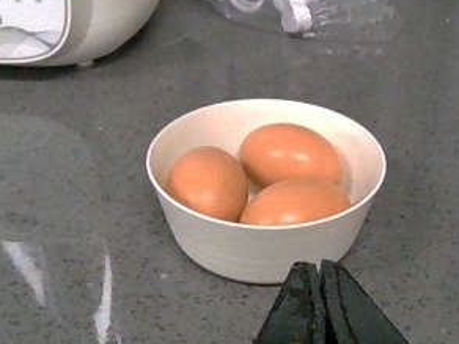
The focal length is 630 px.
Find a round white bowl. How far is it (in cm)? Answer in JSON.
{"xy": [244, 253], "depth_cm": 27.8}
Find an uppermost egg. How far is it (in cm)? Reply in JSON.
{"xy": [279, 151], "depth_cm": 33.4}
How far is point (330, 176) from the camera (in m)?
0.329
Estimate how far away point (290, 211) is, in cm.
28.0
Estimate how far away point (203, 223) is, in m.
0.273
